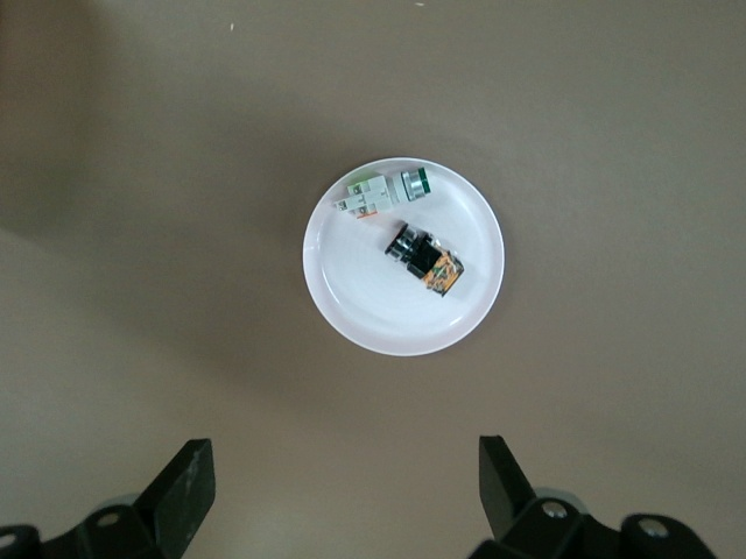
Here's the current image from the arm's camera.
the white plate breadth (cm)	18.4
